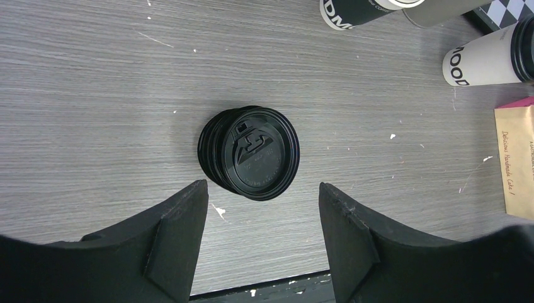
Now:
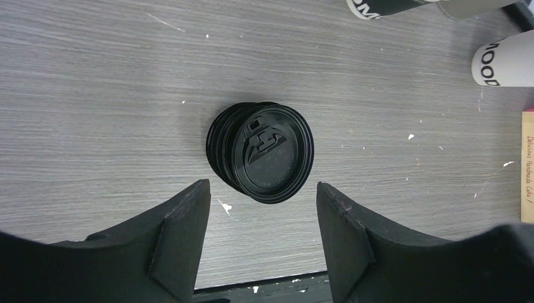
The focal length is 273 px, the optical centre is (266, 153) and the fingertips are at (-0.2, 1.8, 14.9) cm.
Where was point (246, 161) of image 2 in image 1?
[236, 162]
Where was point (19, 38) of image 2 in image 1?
[20, 59]
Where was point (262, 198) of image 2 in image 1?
[253, 196]
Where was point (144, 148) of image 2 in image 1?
[138, 156]
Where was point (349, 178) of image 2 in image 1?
[337, 178]
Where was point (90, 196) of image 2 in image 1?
[88, 205]
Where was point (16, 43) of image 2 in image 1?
[16, 64]
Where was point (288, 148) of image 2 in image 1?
[275, 148]
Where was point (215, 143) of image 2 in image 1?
[206, 147]
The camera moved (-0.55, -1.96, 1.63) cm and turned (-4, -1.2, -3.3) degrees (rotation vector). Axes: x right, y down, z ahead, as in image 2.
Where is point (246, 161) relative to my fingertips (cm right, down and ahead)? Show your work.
Match in image 1: (236, 162)
Lens distortion: small
Without the rotation = (236, 162) rotated by (4, 1.2, 3.3) degrees = (242, 141)
Parallax in y = 141 - 161 = -20 px
Pixels from centre = 141 - 153 = -12 px
Depth = (focal length * move down - pixels from centre * move ahead) / parallax = (273 * (-1.96) - (-12) * 1.63) / (-20) = (-535.08 - (-19.56)) / (-20) = -515.52 / (-20) = 25.8 cm
Right of the camera = (x - centre x) * depth / focal length = (246 - 266) * 25.8 / 273 = -1.9 cm
Down from the camera = (y - centre y) * depth / focal length = (161 - 153) * 25.8 / 273 = 0.8 cm
Offset = (right, down, depth) - fingertips = (-1.9, 0.8, 25.8) - (-0.2, 1.8, 14.9) = (-1.7, -1.0, 10.9) cm
Between the fingers? no
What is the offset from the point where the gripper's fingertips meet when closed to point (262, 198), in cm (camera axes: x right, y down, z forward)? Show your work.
Match in image 1: (253, 196)
Lens distortion: small
Without the rotation = (253, 196) rotated by (4, 1.2, 3.3) degrees = (257, 176)
Parallax in y = 176 - 198 = -22 px
Pixels from centre = 176 - 153 = 23 px
Depth = (focal length * move down - pixels from centre * move ahead) / parallax = (273 * (-1.96) - 23 * 1.63) / (-22) = (-535.08 - 37.49) / (-22) = -572.57 / (-22) = 26.0 cm
Right of the camera = (x - centre x) * depth / focal length = (262 - 266) * 26.0 / 273 = -0.4 cm
Down from the camera = (y - centre y) * depth / focal length = (198 - 153) * 26.0 / 273 = 4.3 cm
Offset = (right, down, depth) - fingertips = (-0.4, 4.3, 26.0) - (-0.2, 1.8, 14.9) = (-0.2, 2.5, 11.1) cm
Between the fingers? no
